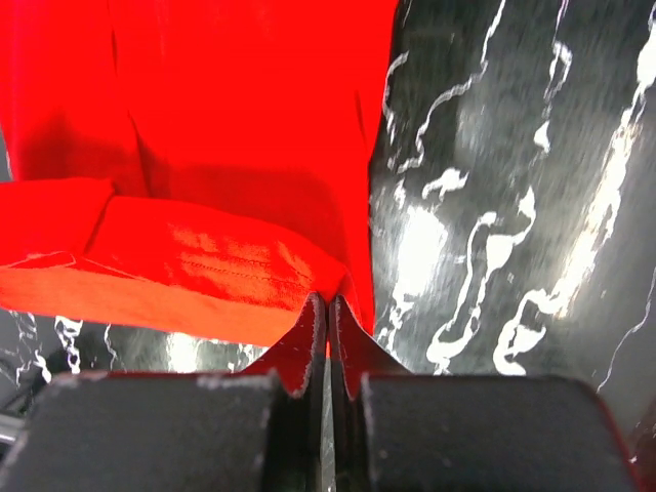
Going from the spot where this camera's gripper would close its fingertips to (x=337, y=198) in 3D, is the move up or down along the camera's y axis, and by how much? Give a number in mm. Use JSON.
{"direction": "up", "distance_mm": 46}

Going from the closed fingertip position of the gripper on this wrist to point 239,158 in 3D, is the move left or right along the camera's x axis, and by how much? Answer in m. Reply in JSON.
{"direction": "left", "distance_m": 0.046}

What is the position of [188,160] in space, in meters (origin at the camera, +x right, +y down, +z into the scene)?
(-0.077, -0.048, 0.215)

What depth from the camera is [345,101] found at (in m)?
0.193

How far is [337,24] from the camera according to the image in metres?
0.180

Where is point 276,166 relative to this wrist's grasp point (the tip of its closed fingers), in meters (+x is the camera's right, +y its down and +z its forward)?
(-0.027, -0.062, 0.057)

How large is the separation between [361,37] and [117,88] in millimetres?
132

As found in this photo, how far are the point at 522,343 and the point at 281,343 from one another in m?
0.194

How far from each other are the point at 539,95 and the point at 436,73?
1.91 inches

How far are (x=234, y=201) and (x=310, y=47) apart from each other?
85 mm

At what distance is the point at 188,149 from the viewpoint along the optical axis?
21.3 cm

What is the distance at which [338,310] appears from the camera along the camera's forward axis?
0.412 feet

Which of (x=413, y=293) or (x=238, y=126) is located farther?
(x=413, y=293)

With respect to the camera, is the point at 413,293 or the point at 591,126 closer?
the point at 591,126

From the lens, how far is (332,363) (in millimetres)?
85

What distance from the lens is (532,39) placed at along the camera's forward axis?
0.574 ft

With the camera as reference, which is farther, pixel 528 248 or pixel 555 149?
pixel 528 248

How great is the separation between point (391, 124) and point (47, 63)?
0.615ft

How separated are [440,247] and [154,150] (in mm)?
167

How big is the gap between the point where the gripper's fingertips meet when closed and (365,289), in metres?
0.092

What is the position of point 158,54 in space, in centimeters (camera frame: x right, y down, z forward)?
(-8.8, -9.9, 20.2)

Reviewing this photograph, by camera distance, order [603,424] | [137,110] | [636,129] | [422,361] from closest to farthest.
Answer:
[603,424], [636,129], [137,110], [422,361]

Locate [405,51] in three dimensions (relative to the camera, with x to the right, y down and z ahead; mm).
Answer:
(34, -93, 187)

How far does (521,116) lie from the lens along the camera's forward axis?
189 millimetres

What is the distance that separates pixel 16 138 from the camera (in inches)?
9.11

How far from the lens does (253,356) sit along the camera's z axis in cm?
29.0

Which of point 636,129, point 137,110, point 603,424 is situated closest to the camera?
point 603,424
